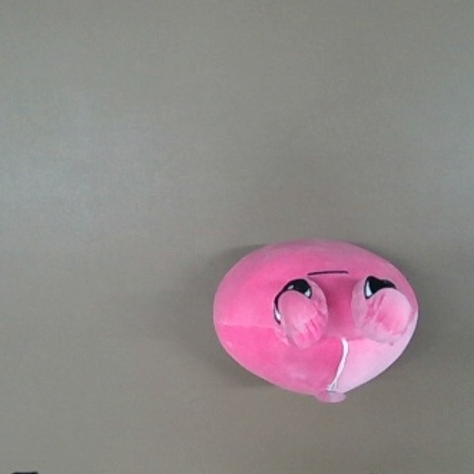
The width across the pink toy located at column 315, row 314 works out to 17.2 centimeters.
